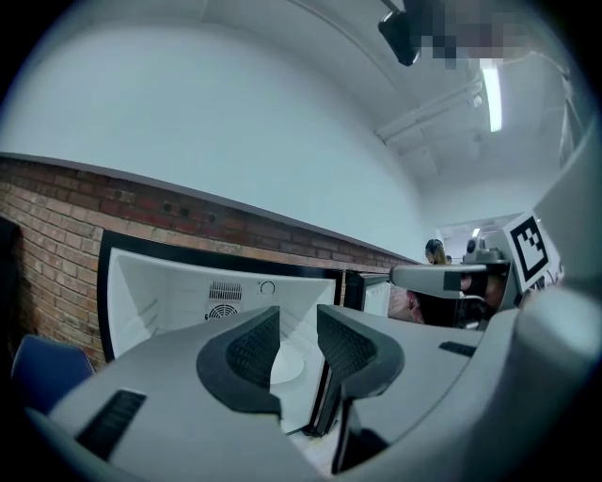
What is the distance between the camera and the point at [418, 223] in cm? 180.7
Looking at this photo, is the point at [355, 227] or the point at [226, 255] farther from where the picture was taken? point at [355, 227]
Estimate how far the point at [418, 223] lies from the point at [226, 255] in the physical scene. In cm, please. 251.9
Which object has the greater depth, the point at [321, 222] or the point at [199, 223]? point at [321, 222]
Less than 20cm from the camera: is that where the point at [178, 243] is? no
Tell me the distance between the camera and the point at [243, 245]. In cm, please. 59.0
